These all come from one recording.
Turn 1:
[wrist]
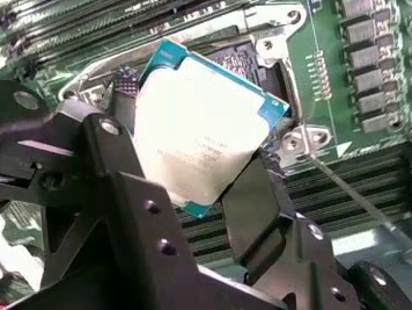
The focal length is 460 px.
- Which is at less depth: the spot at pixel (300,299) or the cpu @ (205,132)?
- The spot at pixel (300,299).
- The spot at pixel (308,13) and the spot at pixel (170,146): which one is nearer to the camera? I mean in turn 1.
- The spot at pixel (170,146).
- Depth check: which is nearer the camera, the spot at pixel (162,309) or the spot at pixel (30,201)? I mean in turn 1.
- The spot at pixel (162,309).
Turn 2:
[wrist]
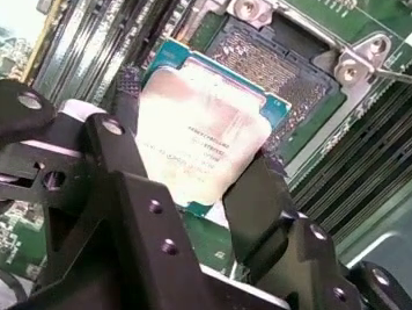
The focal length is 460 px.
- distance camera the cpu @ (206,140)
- 14.8 centimetres.
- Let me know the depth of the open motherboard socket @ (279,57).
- 17.5 centimetres.
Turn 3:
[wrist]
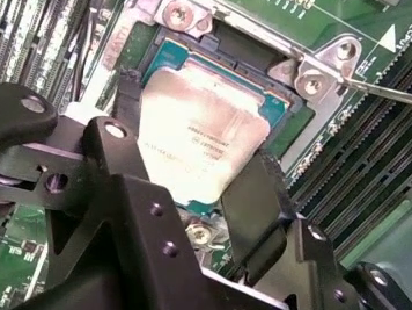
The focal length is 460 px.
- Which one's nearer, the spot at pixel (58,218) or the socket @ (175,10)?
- The spot at pixel (58,218).
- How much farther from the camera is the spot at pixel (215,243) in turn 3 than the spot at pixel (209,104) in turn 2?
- 4.1 centimetres.
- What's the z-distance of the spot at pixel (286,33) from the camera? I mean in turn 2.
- 17.2 centimetres.
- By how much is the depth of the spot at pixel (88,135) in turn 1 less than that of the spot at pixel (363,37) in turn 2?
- 7.2 centimetres.
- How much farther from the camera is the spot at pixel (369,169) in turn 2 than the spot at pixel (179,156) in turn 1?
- 5.6 centimetres.
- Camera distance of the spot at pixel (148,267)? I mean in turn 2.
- 7.0 centimetres.
